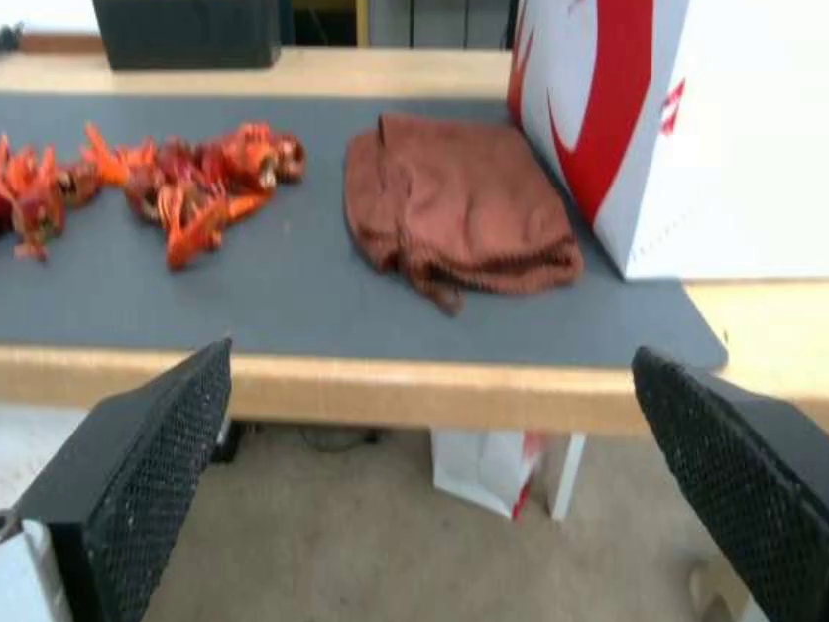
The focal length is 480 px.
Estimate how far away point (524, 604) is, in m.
1.001
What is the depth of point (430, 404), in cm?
23.9
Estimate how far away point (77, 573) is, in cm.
6.8
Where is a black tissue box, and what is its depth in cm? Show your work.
Pixel: (154, 29)
Endpoints: (100, 29), (278, 29)
Size in pixels = 278 - 100 = 178 px
Physical size ≈ 24.1 cm
Depth = focal length × physical size / size in pixels = 480 × 24.1 / 178 = 65.0 cm
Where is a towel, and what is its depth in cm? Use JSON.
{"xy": [452, 205], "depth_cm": 34.1}
